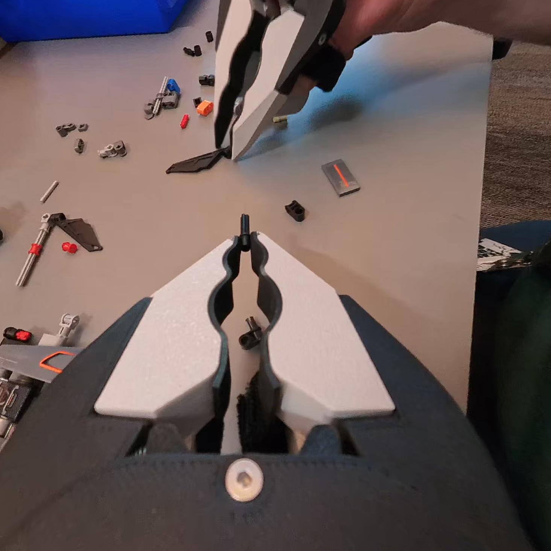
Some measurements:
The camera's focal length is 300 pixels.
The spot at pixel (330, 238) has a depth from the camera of 20.9cm.
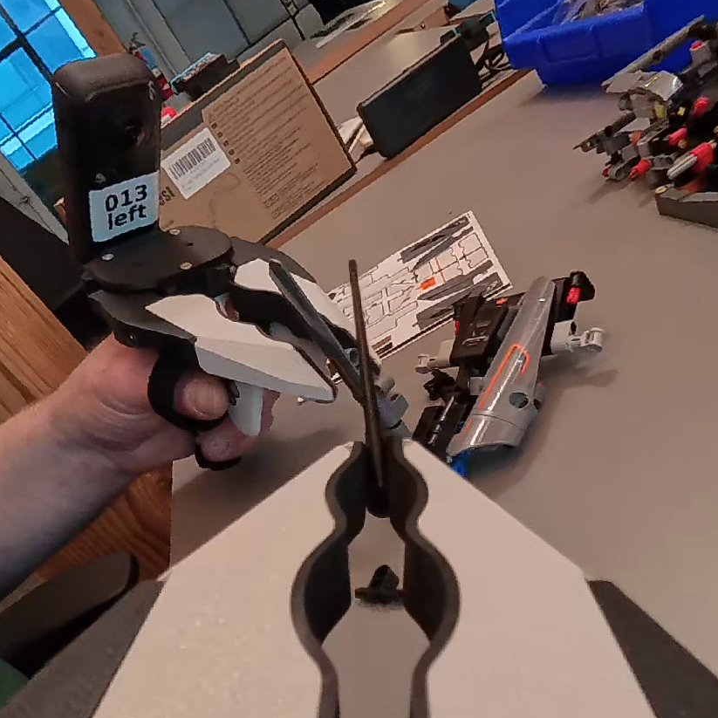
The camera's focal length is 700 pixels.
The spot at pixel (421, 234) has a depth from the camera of 59.4cm.
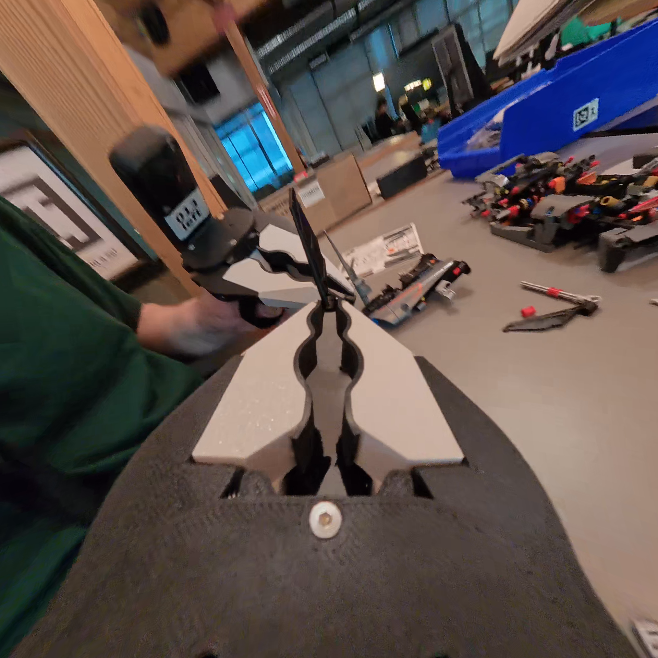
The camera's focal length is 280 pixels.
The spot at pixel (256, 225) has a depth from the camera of 24.6cm.
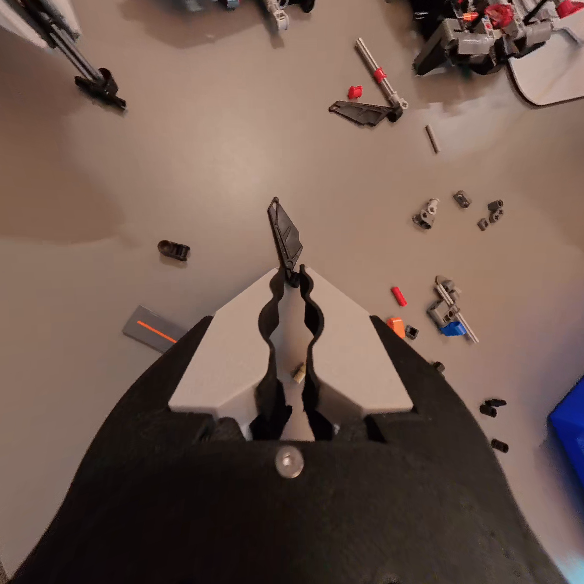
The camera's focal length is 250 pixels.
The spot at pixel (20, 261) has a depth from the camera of 12.0cm.
